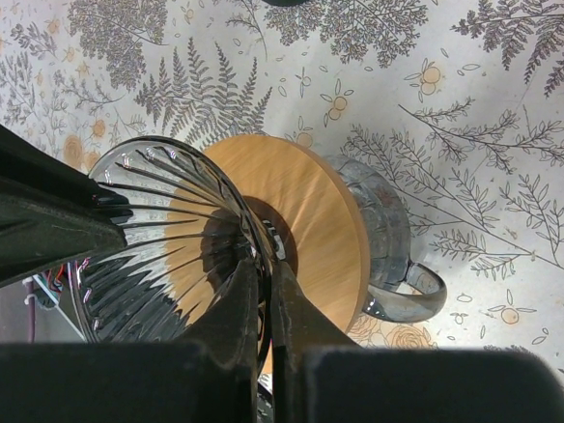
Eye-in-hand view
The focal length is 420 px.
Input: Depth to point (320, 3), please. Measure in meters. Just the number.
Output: 0.289
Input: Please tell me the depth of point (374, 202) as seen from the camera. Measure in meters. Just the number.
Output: 0.273
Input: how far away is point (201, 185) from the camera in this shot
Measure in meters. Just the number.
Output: 0.170
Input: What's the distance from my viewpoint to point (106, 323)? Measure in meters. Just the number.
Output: 0.189
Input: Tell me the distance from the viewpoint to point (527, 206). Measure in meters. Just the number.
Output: 0.235
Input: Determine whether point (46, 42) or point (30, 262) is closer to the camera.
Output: point (30, 262)
